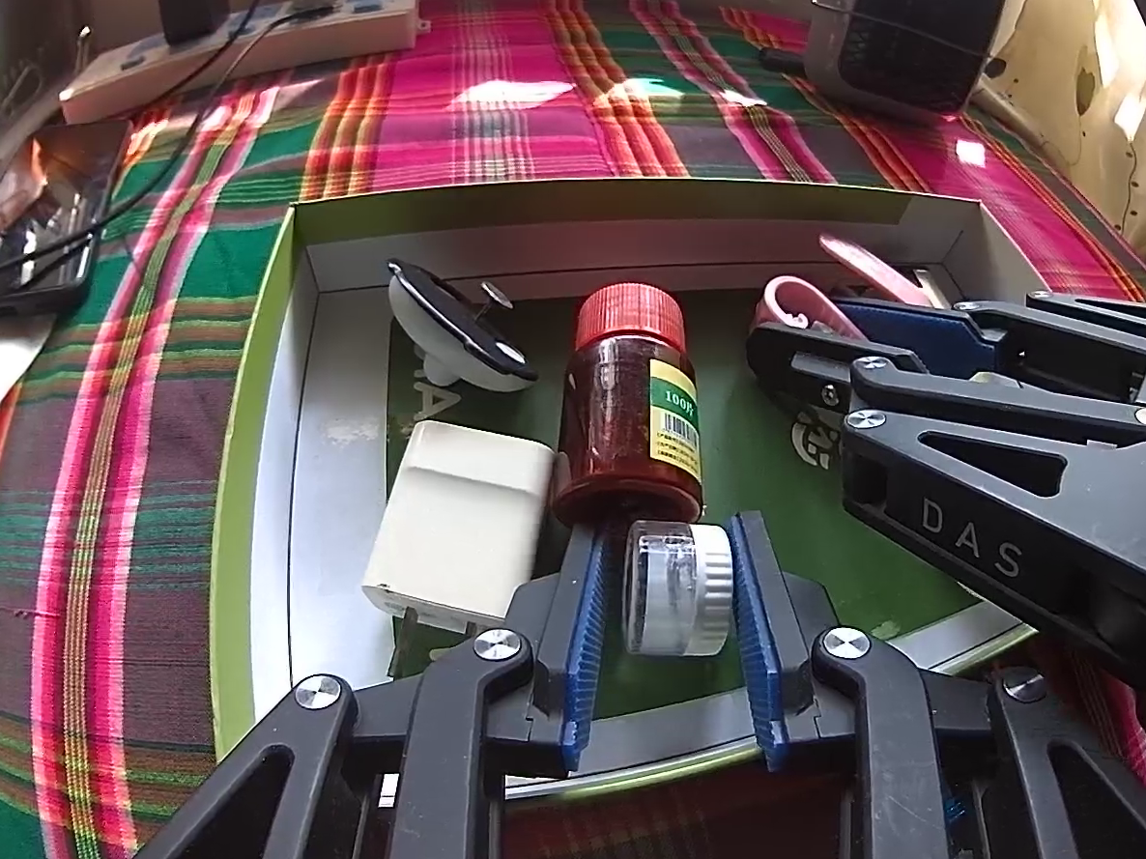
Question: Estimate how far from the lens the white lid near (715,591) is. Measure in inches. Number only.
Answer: 4.1

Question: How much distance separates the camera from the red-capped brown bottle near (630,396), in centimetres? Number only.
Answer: 12.2

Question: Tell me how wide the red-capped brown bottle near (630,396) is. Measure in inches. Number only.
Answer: 1.1

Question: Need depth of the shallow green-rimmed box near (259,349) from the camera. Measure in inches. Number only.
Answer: 4.5

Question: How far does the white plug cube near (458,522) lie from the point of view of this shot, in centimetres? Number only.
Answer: 10.9

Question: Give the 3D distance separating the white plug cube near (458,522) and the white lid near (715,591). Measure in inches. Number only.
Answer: 2.0

